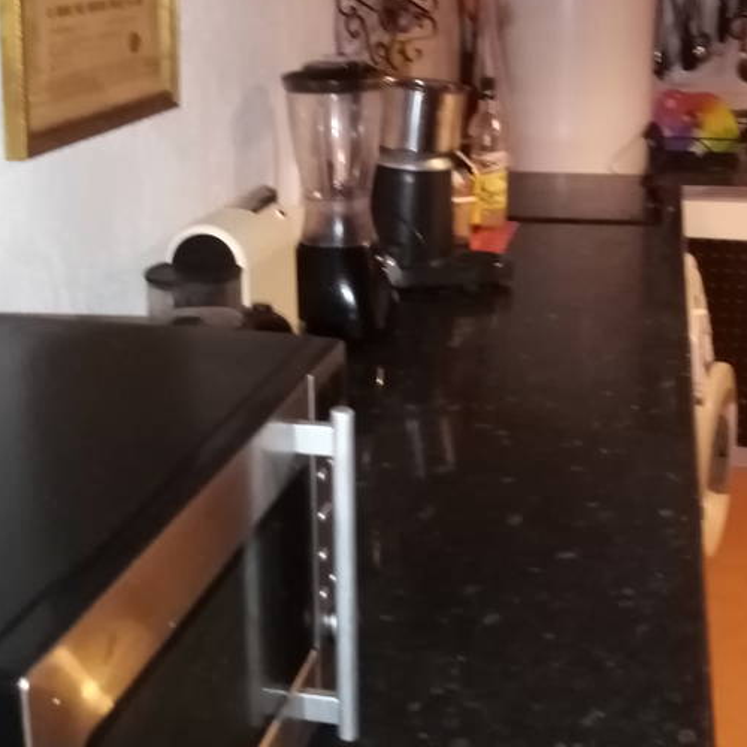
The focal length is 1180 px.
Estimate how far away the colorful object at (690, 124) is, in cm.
336.6
